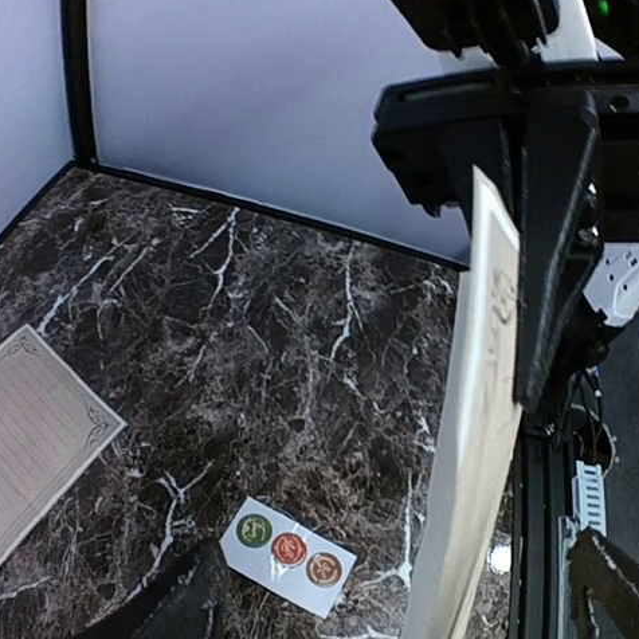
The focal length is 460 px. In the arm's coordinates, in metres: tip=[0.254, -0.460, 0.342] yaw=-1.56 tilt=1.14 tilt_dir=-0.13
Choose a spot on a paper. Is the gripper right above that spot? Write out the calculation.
Paper: at (42, 424)
Going straight down, the gripper lands at: (401, 563)
Offset right in the image ≈ -0.267 m
Offset up in the image ≈ 0.133 m
Image right, in the arm's axes = (cos(yaw), sin(yaw)) = (cos(-1.56), sin(-1.56)) = (0.011, -1.000)
Image up, in the arm's axes = (-sin(yaw), cos(yaw)) = (1.000, 0.011)
Move = offset right * image right + offset up * image up = -0.267 * (0.011, -1.000) + 0.133 * (1.000, 0.011) = (0.130, 0.268) m
Target = tip + move = (0.254, -0.460) + (0.130, 0.268) = (0.384, -0.192) m
Distance to move = sqrt(0.130^2 + 0.268^2) = 0.298 m
Lined up (within 0.02 m)? 0.298 >= 0.02, so no
